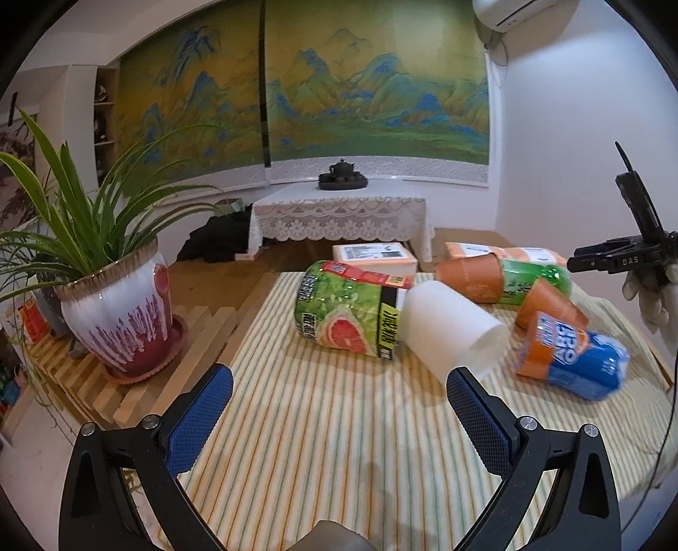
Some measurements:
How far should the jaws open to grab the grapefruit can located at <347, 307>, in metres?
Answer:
~0.093 m.
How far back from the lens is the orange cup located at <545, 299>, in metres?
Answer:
~0.228 m.
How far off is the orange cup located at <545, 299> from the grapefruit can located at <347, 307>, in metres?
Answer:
~0.225 m.
